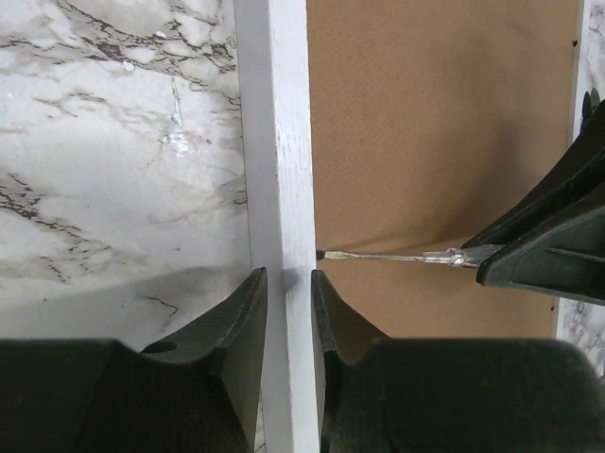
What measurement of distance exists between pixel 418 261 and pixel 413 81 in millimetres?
109

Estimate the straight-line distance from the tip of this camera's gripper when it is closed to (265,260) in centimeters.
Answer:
1.8

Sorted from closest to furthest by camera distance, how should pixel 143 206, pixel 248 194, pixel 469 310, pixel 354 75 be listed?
pixel 143 206 → pixel 248 194 → pixel 354 75 → pixel 469 310

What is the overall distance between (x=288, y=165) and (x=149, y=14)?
0.07m

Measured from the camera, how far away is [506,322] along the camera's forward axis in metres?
0.31

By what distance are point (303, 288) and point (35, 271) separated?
0.324ft

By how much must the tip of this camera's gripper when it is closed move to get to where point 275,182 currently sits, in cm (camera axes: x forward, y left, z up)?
(0.2, 0.5, 3.9)

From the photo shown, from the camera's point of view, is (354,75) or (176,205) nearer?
(176,205)

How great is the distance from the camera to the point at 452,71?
0.24m

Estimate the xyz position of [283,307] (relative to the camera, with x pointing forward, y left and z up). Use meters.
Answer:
(0.161, 0.010, -0.033)

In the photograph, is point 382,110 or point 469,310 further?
point 469,310

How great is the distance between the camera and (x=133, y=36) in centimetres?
13.1

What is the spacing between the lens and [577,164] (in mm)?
198

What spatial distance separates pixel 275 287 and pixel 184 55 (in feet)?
0.33

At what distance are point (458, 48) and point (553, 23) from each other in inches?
5.98

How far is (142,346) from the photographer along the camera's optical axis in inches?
5.69

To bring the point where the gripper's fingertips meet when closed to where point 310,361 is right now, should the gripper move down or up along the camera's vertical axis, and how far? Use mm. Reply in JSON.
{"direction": "down", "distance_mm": 42}

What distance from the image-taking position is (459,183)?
254 millimetres

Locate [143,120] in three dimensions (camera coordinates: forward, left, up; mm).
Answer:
(136, 60, 41)

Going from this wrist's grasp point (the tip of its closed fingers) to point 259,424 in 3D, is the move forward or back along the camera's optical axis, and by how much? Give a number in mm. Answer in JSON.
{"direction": "forward", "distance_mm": 35}

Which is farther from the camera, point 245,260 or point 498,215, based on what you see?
point 498,215

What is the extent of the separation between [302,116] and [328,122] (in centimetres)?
2.9

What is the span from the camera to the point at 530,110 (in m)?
0.31

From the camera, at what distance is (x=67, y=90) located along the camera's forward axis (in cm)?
12.0

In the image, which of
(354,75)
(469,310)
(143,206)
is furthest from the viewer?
(469,310)

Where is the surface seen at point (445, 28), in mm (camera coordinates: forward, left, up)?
(231, -88, 127)

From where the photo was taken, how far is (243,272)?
0.17 m
